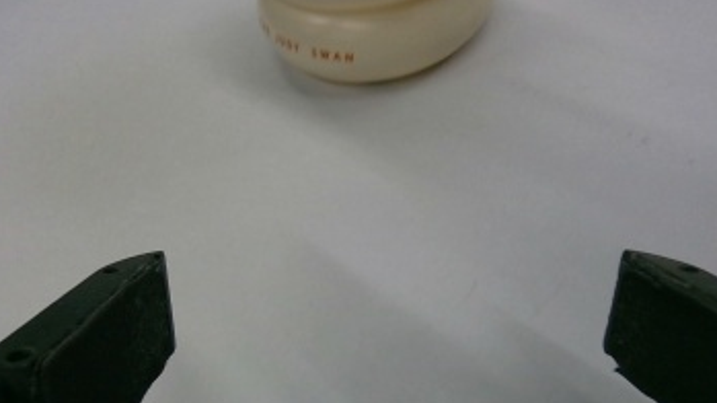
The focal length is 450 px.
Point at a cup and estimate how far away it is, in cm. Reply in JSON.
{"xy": [376, 27], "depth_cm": 16.1}
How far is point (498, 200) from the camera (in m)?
0.148
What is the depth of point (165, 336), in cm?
8.6
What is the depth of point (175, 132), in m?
0.194
